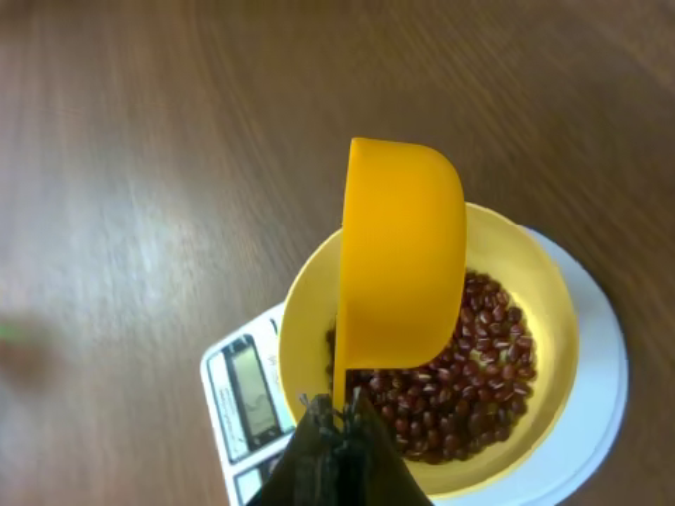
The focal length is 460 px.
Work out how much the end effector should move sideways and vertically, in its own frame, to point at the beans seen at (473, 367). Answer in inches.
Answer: right 2.2 inches, then down 2.4 inches
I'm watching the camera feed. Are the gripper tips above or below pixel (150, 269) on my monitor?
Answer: below
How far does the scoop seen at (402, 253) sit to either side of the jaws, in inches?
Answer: right 0.5 inches
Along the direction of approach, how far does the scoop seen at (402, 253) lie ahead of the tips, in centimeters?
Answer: 2.0 centimeters
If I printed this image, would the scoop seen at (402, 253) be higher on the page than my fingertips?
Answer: yes
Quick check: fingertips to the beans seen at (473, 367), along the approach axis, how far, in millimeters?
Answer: 92 millimeters
